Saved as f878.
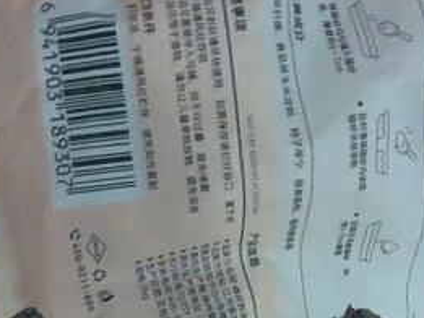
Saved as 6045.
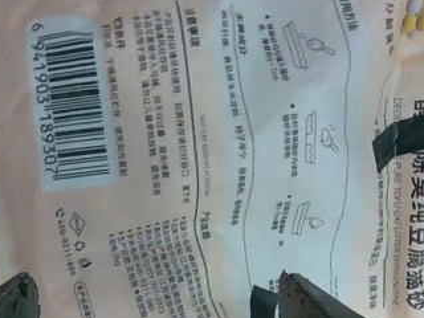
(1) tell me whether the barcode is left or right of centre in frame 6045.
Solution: left
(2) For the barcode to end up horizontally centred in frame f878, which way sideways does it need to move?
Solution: right
